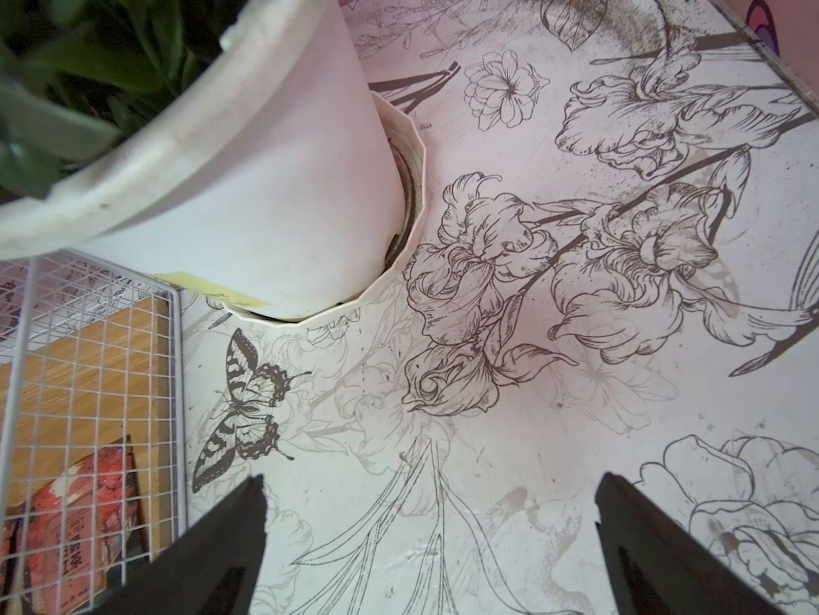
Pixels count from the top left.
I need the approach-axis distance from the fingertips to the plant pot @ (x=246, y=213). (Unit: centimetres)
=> 5.5
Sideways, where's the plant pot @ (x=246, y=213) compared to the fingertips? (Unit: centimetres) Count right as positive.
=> -6.4
